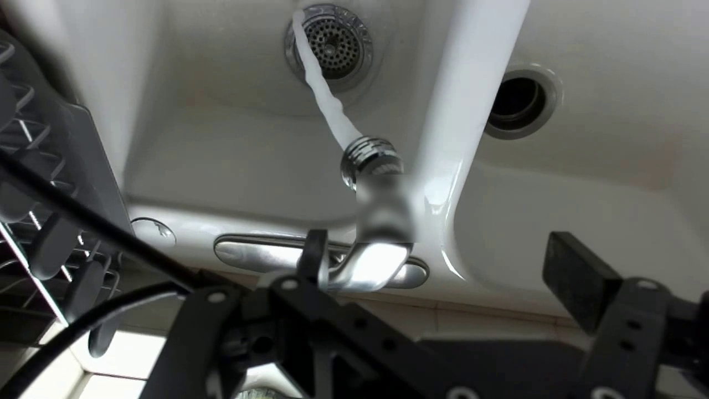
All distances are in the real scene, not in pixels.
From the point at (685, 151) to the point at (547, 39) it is 303 millimeters.
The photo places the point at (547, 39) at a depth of 550 millimeters.
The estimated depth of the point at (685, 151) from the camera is 634 millimeters.
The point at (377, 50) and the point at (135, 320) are 438 millimeters apart.
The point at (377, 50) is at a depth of 522 millimeters.
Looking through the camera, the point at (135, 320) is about 469 millimeters away.
